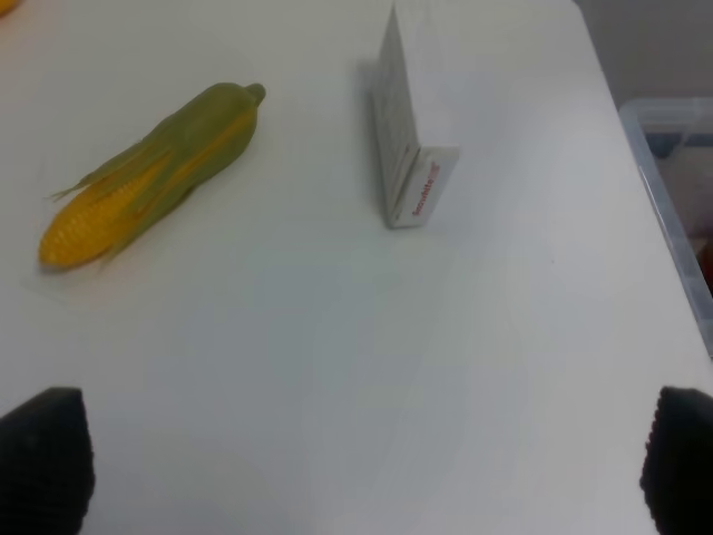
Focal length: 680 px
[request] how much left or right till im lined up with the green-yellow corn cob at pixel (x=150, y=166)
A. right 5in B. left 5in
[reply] B
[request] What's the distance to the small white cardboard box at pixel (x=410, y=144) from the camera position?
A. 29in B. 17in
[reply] B
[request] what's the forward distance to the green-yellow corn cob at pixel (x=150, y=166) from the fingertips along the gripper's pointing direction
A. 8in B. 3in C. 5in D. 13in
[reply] D
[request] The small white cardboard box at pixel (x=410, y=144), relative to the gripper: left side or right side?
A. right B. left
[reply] A
